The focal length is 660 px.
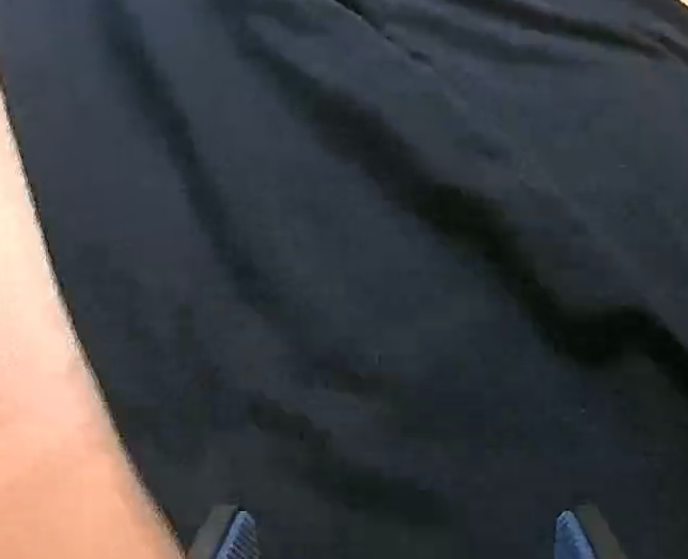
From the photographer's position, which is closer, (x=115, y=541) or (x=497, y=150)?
(x=115, y=541)

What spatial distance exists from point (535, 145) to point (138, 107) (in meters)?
0.134

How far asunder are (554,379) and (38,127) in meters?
0.188

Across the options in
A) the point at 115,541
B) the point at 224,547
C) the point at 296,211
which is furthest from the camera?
the point at 296,211

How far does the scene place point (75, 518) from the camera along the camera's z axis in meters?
0.143

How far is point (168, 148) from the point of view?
0.202m

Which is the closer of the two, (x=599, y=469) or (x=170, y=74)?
(x=599, y=469)

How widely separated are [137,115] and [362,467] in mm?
140

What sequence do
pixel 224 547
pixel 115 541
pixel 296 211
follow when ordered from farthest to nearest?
pixel 296 211, pixel 115 541, pixel 224 547

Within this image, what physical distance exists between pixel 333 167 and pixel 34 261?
95 millimetres

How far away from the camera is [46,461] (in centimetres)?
15.0

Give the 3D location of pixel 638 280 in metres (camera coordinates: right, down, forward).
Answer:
(0.082, -0.001, 0.170)

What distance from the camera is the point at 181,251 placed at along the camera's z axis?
0.181 m

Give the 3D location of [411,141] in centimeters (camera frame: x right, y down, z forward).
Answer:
(2.0, -4.2, 19.7)

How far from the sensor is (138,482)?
5.84 inches

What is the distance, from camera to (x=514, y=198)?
185mm

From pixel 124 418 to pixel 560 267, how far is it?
0.122 m

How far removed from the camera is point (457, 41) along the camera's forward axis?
229 mm

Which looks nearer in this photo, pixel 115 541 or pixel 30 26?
pixel 115 541

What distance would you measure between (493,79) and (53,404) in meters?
0.174

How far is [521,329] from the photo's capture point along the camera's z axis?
0.166m

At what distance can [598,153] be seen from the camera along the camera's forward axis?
0.656 feet

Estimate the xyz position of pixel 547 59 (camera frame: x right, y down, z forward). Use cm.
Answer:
(7.3, -8.2, 22.3)
